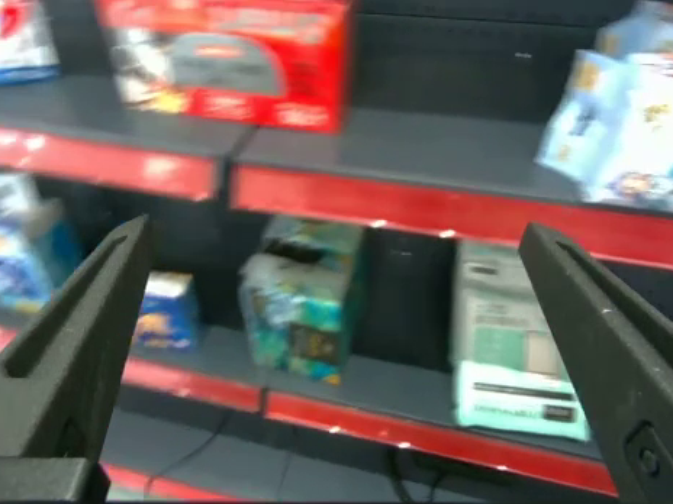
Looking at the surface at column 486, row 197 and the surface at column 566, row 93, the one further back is the surface at column 566, row 93.
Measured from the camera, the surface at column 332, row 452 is 0.96m away.
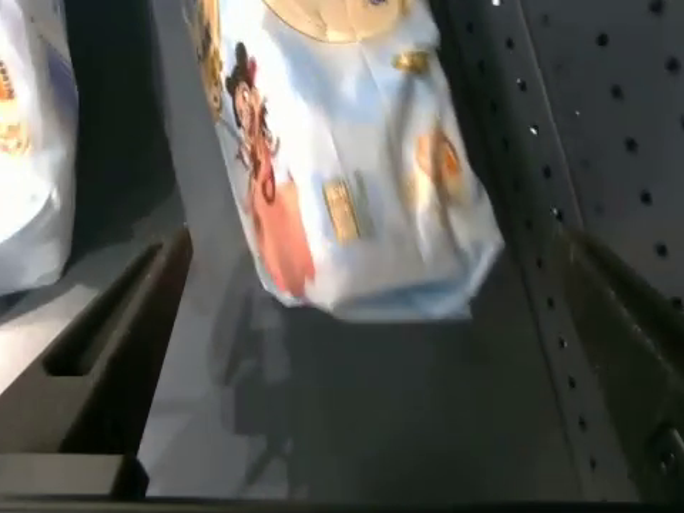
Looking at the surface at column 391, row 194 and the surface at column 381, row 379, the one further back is the surface at column 381, row 379.
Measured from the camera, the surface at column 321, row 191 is 0.14m away.
